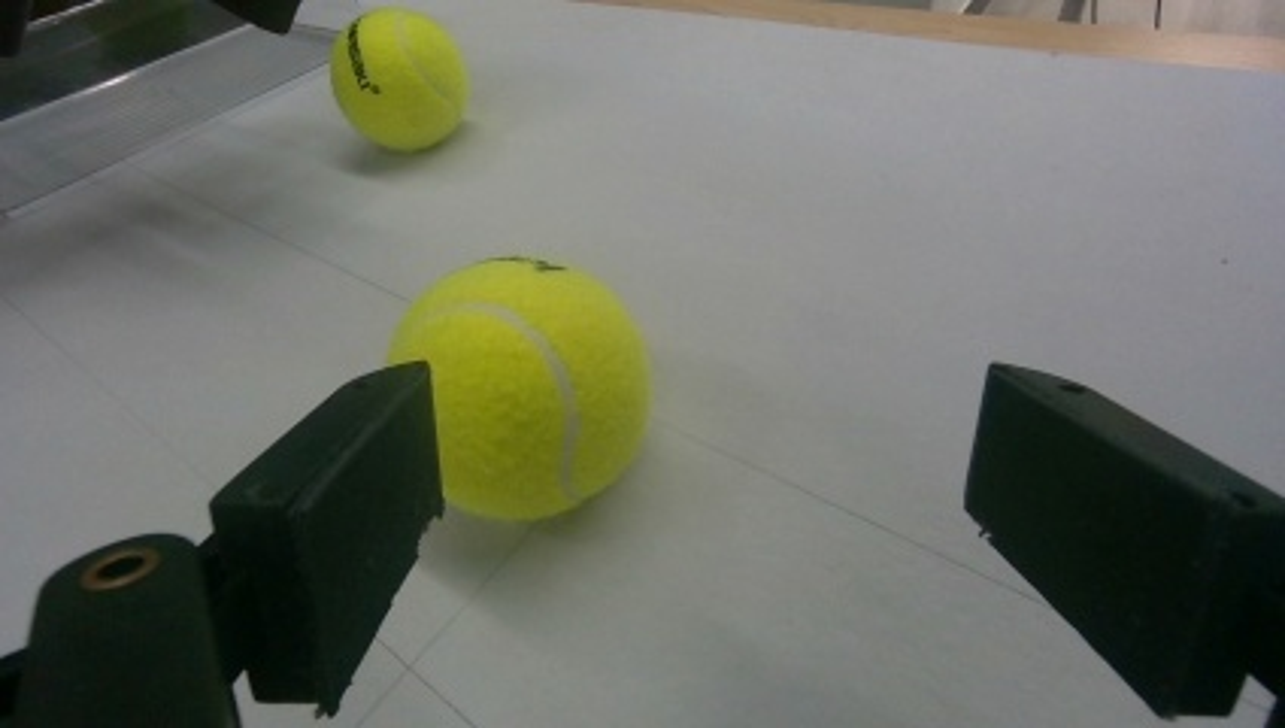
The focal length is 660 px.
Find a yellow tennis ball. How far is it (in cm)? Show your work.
Location: (519, 329)
Edges: (480, 265), (580, 503)
Size in pixels = sqrt((580 - 480)^2 + (503 - 265)^2) = 258 px
Actual size: about 6.2 cm
Depth = focal length * actual size / size in pixels = 660 * 6.2 / 258 = 15.9 cm
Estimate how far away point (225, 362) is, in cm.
24.6
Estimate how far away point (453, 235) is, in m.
0.287
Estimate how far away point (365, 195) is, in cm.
32.1
